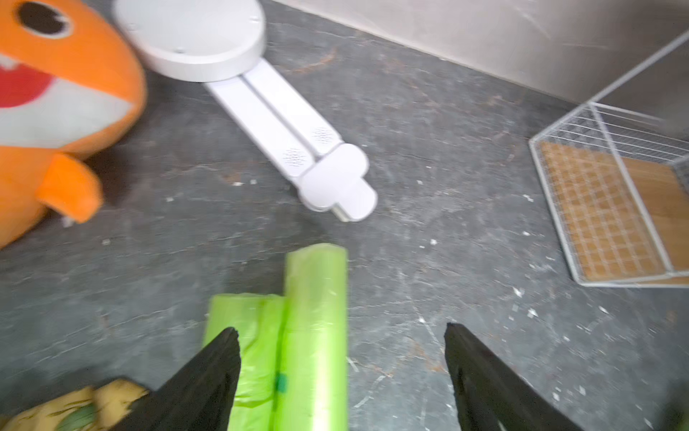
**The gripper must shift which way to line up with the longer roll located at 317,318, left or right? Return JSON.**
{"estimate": "left"}

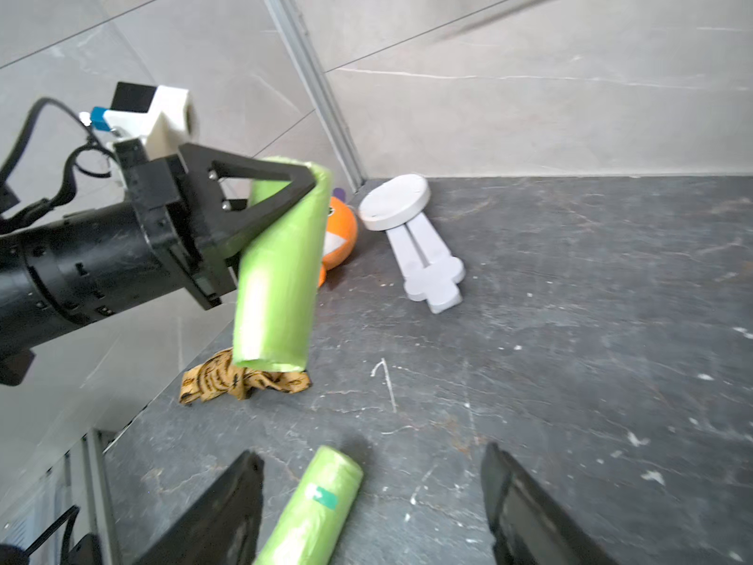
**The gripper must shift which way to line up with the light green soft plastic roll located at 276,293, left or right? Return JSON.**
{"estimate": "left"}

